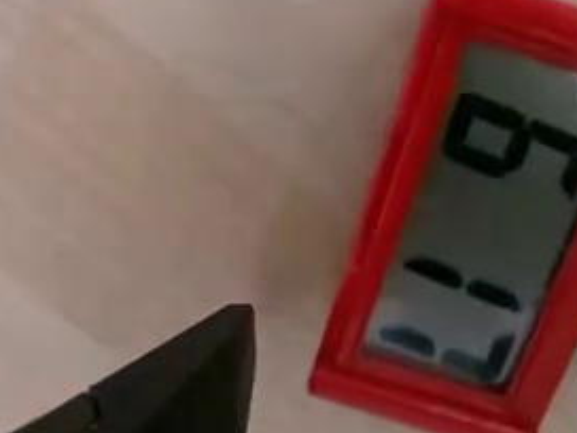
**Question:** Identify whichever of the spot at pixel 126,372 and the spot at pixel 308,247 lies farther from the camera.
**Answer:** the spot at pixel 308,247

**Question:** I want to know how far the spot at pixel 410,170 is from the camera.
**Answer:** 0.089 m

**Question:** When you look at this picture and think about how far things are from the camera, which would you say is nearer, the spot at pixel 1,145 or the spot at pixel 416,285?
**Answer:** the spot at pixel 416,285

